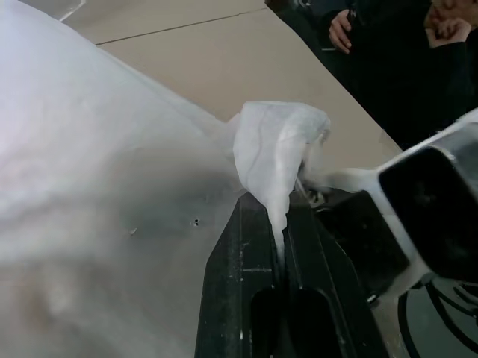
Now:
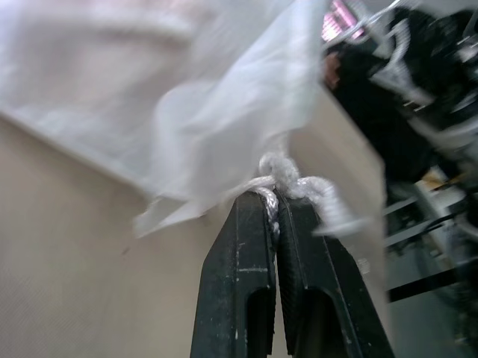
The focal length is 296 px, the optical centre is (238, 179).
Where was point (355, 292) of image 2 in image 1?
on the gripper
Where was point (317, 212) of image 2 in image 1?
on the gripper
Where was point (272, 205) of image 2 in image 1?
moved
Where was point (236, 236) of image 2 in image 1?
on the gripper
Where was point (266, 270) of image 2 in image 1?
on the gripper
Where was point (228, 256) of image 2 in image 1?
on the gripper
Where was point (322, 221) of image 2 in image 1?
on the gripper
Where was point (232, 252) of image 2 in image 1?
on the gripper
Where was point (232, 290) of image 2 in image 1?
on the gripper
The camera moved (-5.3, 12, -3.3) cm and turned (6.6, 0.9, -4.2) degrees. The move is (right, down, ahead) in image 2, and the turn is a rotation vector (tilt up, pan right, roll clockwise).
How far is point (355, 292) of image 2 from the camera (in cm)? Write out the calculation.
Same point in image 1: it moves with the camera, so can't triangulate
Depth: about 5.8 cm
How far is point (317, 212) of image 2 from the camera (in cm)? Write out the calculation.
Same point in image 1: it moves with the camera, so can't triangulate
Depth: about 7.8 cm
